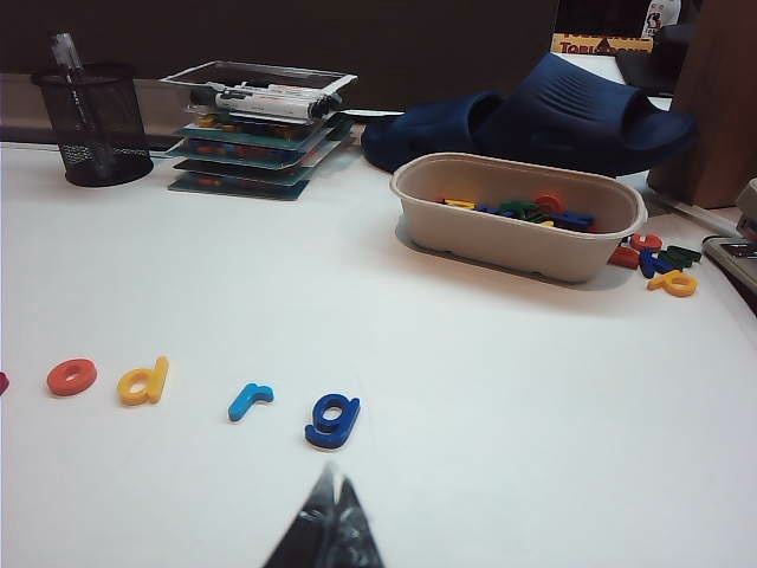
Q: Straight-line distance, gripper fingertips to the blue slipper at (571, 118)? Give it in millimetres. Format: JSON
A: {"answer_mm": 438}
